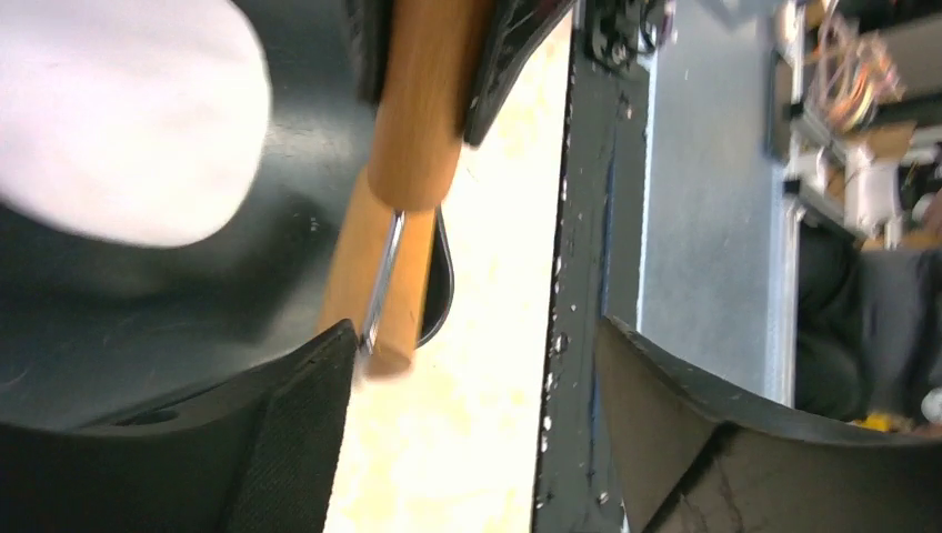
(1) Are the fingers to the left of the dough? True or false?
Solution: False.
(2) Straight-line from the fingertips, is the rolling pin further than 11 cm away? True or false?
Solution: False.
(3) Starting at the dough in the picture, would you move down or up to reach the rolling pin?
Solution: Down.
